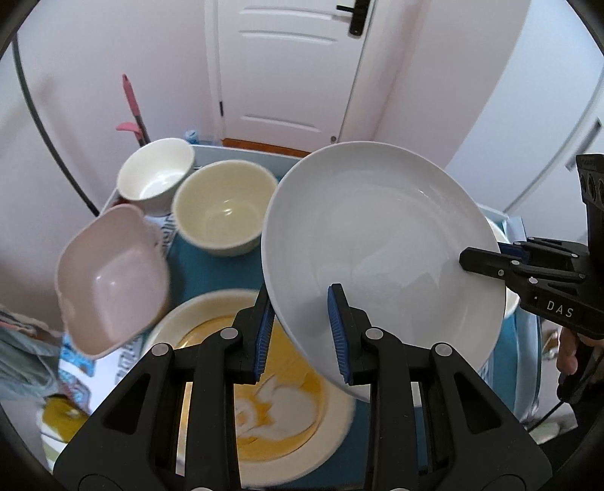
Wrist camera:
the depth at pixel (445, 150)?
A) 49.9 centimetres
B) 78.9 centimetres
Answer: A
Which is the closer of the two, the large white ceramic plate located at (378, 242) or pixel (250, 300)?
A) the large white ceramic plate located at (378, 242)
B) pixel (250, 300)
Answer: A
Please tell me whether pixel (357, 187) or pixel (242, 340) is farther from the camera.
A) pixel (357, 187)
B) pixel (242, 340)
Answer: A
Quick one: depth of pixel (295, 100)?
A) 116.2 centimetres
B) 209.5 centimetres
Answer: A
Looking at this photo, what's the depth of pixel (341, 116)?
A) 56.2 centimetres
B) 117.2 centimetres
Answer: B
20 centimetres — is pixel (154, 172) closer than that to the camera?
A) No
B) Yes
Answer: A
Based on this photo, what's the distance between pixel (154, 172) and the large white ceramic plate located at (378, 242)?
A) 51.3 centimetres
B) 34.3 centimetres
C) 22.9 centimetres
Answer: B
